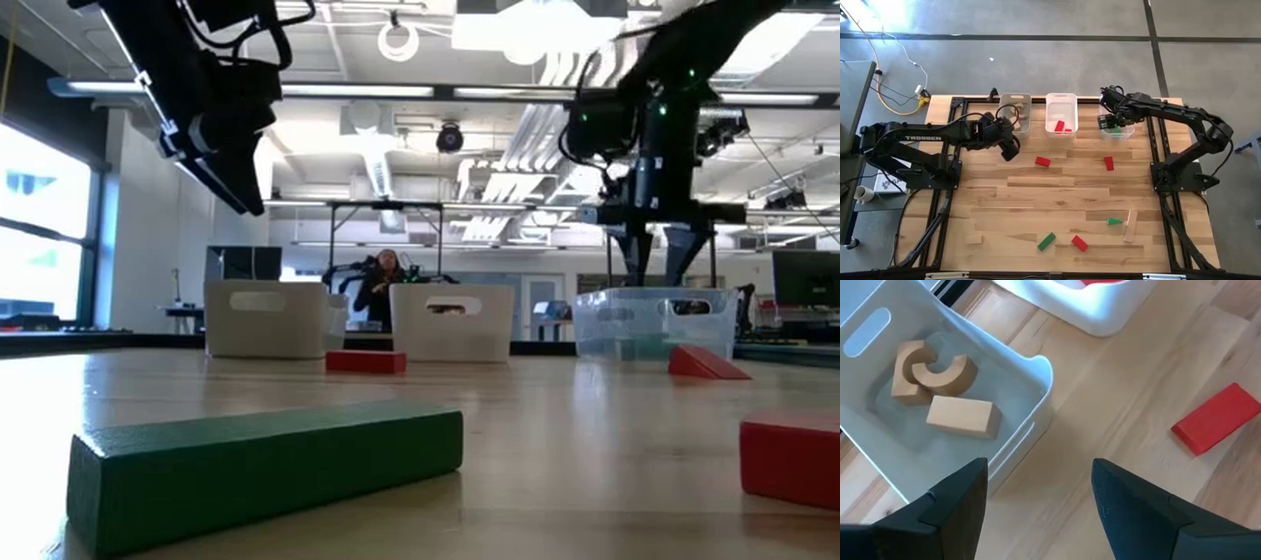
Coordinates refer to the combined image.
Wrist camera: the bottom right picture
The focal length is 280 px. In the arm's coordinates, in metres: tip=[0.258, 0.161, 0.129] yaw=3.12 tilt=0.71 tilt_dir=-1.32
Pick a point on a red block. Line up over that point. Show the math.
Red block: at (1217, 417)
Spot straight below the gripper: (1069, 498)
Gap right in the picture ≈ 0.123 m
Gap up in the picture ≈ 0.060 m
Picture right, in the arm's axes = (cos(yaw), sin(yaw)) = (cos(3.12), sin(3.12)) = (-1.000, 0.022)
Picture up, in the arm's axes = (-sin(yaw), cos(yaw)) = (-0.022, -1.000)
Move = gap right × picture right + gap up × picture up = 0.123 × (-1.000, 0.022) + 0.060 × (-0.022, -1.000) = (-0.124, -0.057) m
New position = tip + move = (0.258, 0.161) + (-0.124, -0.057) = (0.134, 0.104) m
Length of the move = √((-0.124)² + (-0.057)²) = 0.136 m
Lined up to begin with (within 0.02 m)? 0.136 ≥ 0.02, so no
